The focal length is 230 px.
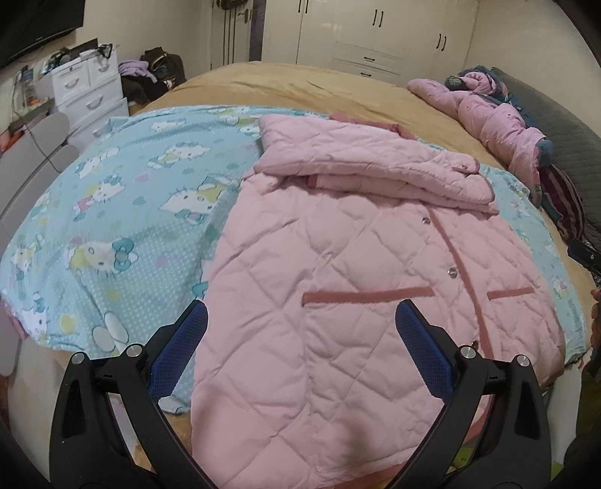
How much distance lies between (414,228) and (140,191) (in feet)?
1.399

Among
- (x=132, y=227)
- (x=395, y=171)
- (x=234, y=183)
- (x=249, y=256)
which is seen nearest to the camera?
(x=249, y=256)

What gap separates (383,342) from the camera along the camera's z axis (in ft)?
0.588

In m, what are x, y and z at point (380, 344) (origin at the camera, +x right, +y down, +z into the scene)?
(0.070, 0.091, 0.178)

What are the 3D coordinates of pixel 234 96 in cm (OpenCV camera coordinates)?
(-22.3, -48.7, 65.5)

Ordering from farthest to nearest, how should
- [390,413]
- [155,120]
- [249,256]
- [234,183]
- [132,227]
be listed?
[155,120] → [234,183] → [132,227] → [249,256] → [390,413]

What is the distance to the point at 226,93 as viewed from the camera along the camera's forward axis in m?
0.670

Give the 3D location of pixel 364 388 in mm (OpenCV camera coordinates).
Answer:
(53, 122, 156)

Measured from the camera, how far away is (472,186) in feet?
1.107

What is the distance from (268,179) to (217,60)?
3312 mm

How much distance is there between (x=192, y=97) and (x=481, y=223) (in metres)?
0.900

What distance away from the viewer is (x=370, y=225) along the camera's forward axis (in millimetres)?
284

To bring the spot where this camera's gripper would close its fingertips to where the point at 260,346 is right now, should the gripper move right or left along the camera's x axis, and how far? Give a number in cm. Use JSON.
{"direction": "left", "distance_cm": 3.2}

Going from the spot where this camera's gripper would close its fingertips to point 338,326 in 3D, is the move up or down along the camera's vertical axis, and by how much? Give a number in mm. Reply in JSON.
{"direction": "down", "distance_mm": 39}

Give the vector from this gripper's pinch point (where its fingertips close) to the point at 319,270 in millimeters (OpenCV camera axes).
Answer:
(18, -5, 93)

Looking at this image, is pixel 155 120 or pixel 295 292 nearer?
pixel 295 292

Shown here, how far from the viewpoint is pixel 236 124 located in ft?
1.589

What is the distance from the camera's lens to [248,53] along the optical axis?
6.824 ft

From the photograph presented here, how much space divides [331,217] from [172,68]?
2233mm

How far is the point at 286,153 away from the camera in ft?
1.021

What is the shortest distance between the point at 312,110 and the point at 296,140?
341 millimetres

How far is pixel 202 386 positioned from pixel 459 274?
30.7 cm

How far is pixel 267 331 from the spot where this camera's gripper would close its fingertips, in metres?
0.070

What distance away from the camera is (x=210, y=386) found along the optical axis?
0.141 metres

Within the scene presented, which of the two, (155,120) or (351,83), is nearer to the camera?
(155,120)

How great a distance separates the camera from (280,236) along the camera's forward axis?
246mm

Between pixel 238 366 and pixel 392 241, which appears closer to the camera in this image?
pixel 238 366
